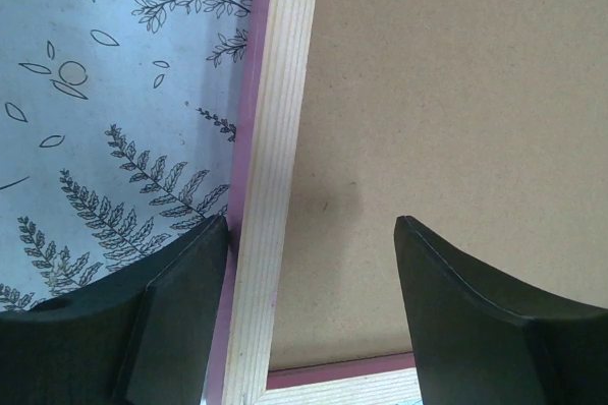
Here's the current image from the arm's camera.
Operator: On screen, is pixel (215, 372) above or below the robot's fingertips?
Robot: below
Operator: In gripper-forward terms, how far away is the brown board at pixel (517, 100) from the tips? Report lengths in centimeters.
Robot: 7.5 centimetres
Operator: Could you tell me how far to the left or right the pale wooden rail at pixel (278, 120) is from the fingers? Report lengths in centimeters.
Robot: left: 1.1 centimetres
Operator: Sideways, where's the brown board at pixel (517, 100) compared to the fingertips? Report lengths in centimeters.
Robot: right: 9.6 centimetres
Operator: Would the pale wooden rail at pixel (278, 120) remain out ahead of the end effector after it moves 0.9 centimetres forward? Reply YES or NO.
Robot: YES
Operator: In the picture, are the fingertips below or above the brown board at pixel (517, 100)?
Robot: below
